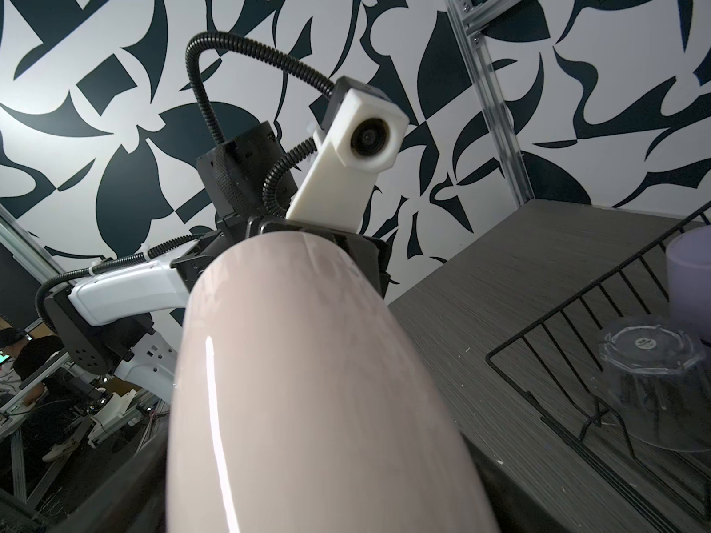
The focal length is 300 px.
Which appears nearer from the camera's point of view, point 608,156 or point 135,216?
point 135,216

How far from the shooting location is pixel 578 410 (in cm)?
40.5

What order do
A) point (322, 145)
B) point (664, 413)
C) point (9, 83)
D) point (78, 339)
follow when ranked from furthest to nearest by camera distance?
point (9, 83) > point (78, 339) > point (664, 413) > point (322, 145)

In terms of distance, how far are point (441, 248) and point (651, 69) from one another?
0.46 m

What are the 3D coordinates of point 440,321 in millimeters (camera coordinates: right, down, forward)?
(164, 105, 633)

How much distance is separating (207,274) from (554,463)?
43.9 cm

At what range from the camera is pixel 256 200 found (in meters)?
0.22

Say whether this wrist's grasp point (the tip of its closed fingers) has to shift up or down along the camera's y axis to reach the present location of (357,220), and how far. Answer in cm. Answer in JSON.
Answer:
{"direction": "up", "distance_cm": 8.0}

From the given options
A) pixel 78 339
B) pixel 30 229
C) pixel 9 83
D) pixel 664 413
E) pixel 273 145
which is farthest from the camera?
pixel 30 229

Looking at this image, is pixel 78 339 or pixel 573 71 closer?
pixel 78 339

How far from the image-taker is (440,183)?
0.80 metres

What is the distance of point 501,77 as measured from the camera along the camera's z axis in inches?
28.38

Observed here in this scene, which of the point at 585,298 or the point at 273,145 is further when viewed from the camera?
the point at 585,298

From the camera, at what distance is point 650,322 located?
0.33m

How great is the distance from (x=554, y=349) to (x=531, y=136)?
48.1cm

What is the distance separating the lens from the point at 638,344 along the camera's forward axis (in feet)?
1.05

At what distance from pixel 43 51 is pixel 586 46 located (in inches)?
37.44

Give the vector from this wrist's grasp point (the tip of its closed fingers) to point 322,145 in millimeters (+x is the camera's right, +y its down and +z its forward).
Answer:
(-4, -116, 77)

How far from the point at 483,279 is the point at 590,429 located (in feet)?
1.05

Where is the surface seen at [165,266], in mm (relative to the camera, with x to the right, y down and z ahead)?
(-204, 0, 292)

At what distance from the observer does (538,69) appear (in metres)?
0.64

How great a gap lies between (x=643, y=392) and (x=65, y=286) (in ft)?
2.08

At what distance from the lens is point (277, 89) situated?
2.031 feet

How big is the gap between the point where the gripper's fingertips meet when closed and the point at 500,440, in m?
0.41

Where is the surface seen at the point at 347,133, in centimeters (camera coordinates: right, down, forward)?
(-0.5, -6.4, 15.5)

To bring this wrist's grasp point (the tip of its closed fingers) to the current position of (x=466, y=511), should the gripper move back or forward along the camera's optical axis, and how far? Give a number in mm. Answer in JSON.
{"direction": "back", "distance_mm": 32}

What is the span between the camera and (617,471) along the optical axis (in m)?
0.35
